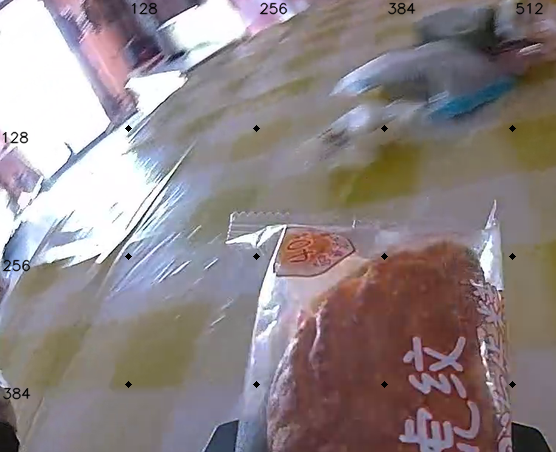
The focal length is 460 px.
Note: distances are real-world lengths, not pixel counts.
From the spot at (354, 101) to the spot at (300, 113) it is 57 millimetres.
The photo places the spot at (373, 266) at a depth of 103 millimetres.
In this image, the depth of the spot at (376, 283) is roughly 98 millimetres.
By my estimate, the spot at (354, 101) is 377 millimetres from the camera.
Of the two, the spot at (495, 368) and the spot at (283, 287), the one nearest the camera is the spot at (495, 368).
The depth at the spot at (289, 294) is 106 millimetres.
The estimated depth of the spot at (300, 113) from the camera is 412 millimetres.
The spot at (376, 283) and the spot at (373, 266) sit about 6 millimetres from each other.
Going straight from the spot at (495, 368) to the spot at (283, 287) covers 52 millimetres.
